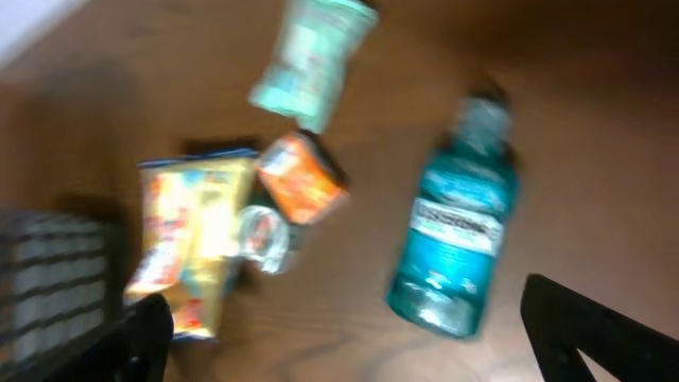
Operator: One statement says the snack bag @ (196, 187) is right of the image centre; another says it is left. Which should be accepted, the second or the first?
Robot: The second
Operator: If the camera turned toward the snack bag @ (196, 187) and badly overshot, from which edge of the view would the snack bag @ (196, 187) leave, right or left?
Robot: Right
